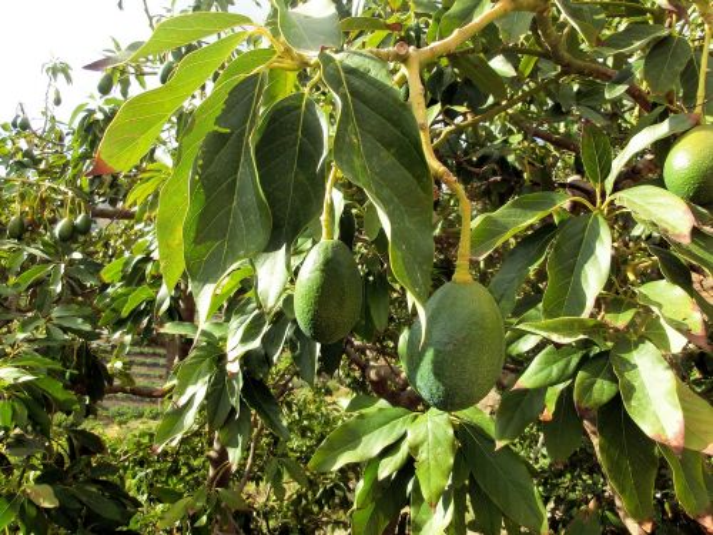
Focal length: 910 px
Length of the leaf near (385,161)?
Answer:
About 184 mm.
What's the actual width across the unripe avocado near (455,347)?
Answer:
About 79 mm.
